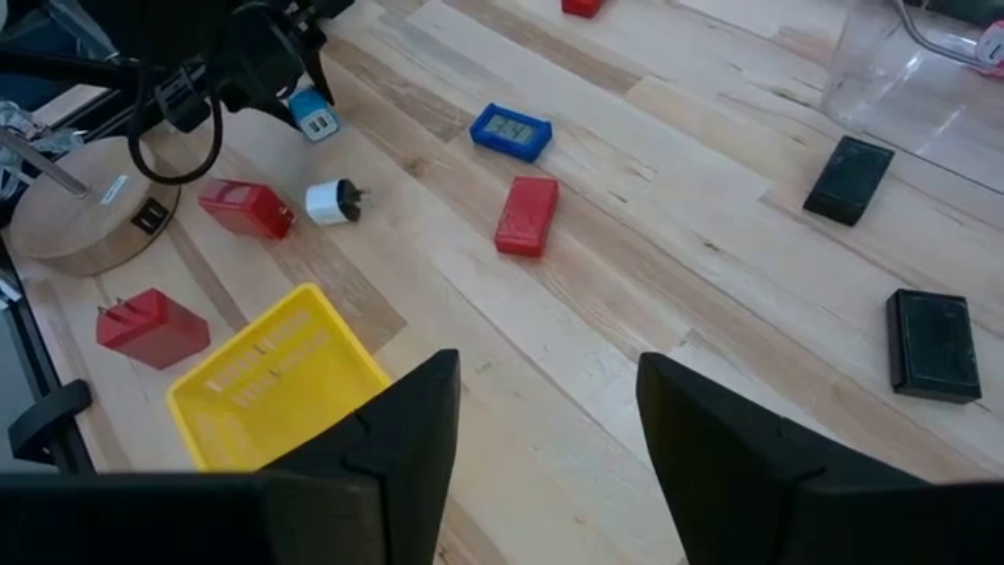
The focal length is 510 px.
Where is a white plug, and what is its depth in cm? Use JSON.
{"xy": [330, 201], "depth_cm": 40.9}
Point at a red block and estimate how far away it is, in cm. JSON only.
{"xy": [247, 207], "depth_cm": 40.2}
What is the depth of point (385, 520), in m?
0.060
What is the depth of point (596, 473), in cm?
30.3
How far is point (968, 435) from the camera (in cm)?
27.8
